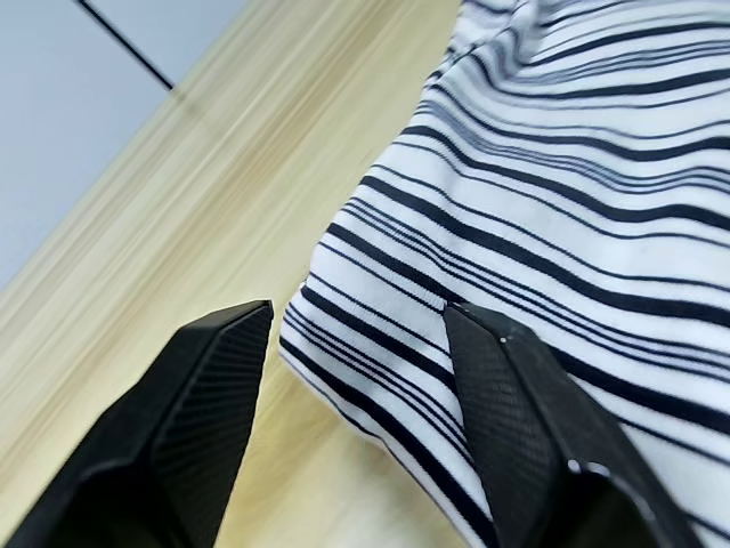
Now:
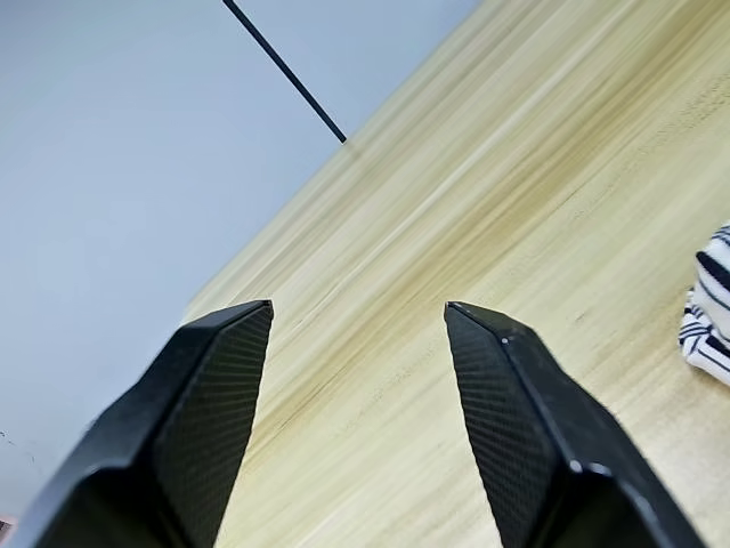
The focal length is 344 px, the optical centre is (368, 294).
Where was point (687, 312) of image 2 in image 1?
moved
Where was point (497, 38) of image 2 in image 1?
out of view
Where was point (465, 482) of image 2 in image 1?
hidden
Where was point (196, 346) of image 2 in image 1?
on the gripper
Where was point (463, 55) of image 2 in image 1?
out of view
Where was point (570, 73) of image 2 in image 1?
out of view
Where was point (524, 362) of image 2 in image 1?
on the gripper
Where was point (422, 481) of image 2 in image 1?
hidden
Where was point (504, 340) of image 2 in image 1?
on the gripper
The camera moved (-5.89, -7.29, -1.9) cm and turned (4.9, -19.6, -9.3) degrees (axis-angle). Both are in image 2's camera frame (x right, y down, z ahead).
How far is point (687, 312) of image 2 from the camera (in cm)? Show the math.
Match in image 1: it moved, so can't triangulate
Estimated depth ~ 14.3 cm
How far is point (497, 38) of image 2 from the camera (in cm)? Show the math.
Match in image 1: out of view, so can't triangulate
Estimated depth ~ 54.5 cm
